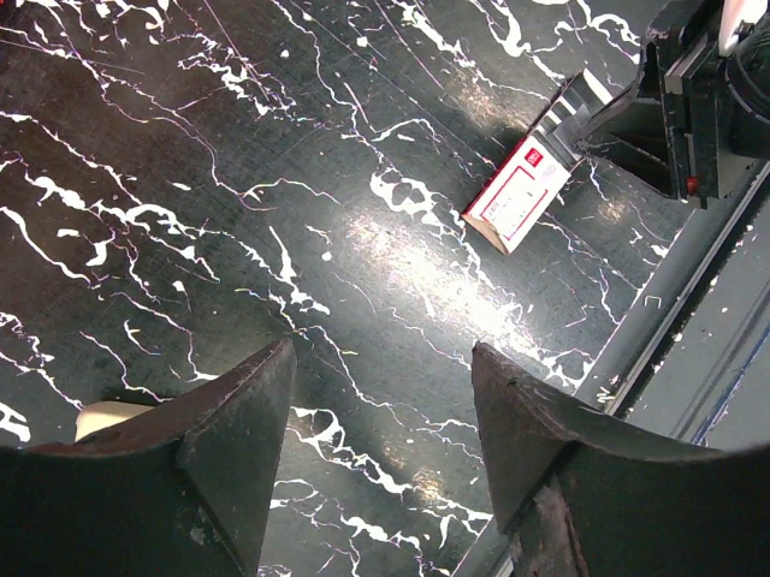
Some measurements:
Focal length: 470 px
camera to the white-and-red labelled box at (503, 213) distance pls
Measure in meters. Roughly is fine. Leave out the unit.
0.30
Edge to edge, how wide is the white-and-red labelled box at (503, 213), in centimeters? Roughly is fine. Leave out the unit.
4
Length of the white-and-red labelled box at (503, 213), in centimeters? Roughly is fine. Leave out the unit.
7
